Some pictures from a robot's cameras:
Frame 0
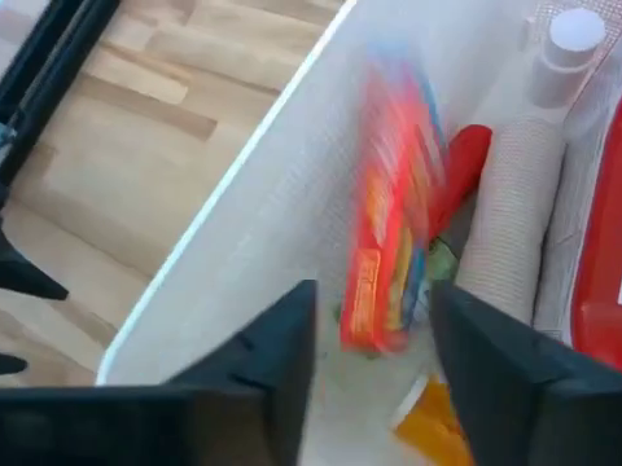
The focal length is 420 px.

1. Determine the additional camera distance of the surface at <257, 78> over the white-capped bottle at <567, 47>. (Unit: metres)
0.153
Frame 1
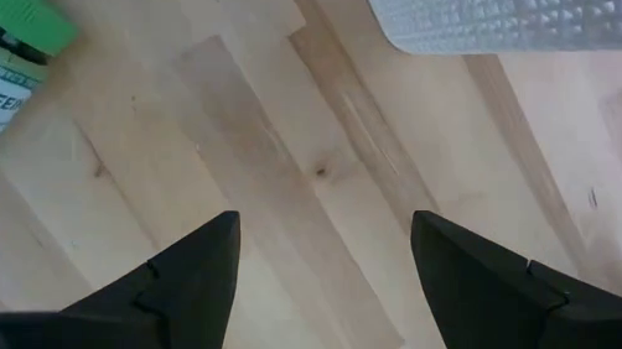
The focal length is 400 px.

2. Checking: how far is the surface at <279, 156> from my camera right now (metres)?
0.221
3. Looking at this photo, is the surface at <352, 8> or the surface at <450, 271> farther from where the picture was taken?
surface at <352, 8>
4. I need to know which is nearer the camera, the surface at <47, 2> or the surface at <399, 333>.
surface at <47, 2>
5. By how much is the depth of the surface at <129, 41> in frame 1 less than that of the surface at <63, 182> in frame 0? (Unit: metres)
0.249
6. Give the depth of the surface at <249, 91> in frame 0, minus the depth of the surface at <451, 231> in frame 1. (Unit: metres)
0.318
